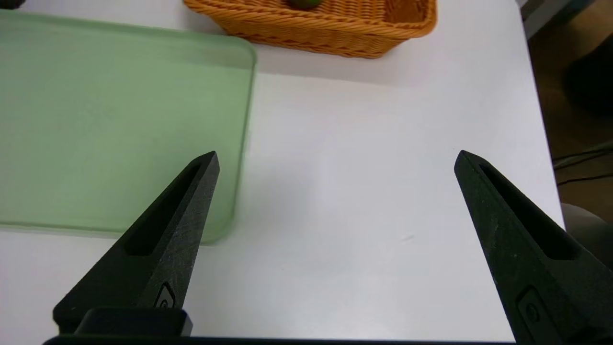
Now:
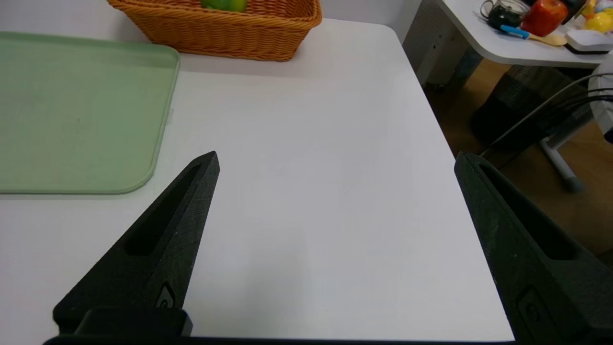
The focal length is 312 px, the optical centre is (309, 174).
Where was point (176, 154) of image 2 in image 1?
[257, 192]
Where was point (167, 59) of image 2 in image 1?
[243, 58]
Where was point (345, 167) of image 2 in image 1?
[433, 217]
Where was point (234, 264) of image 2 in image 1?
[315, 327]
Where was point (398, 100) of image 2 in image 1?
[506, 122]
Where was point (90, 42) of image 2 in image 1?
[160, 32]
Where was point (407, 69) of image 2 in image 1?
[524, 71]
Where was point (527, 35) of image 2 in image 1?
out of view
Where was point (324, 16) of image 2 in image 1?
out of view
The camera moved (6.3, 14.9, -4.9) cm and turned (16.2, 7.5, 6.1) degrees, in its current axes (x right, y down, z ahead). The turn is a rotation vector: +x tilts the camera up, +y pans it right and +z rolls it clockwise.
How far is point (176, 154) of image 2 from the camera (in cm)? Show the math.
In image 1: (257, 192)
Lens distortion: small
Corrected for the turn = (257, 192) rotated by (-16.2, -7.5, -6.1) degrees = (216, 295)
Shift in y = 295 - 154 = 141 px
Pixels from centre = 295 - 174 = 121 px
Depth = (focal length * move down - pixels from centre * move ahead) / shift = (312 * 14.9 - 121 * (-4.9)) / 141 = (4648.8 - (-592.9)) / 141 = 5241.7 / 141 = 37.2 cm
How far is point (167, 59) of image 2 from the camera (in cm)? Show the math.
In image 1: (243, 58)
Lens distortion: small
Corrected for the turn = (243, 58) rotated by (-16.2, -7.5, -6.1) degrees = (197, 158)
Shift in y = 158 - 59 = 99 px
Pixels from centre = 158 - 174 = -16 px
Depth = (focal length * move down - pixels from centre * move ahead) / shift = (312 * 14.9 - (-16) * (-4.9)) / 99 = (4648.8 - 78.4) / 99 = 4570.4 / 99 = 46.2 cm
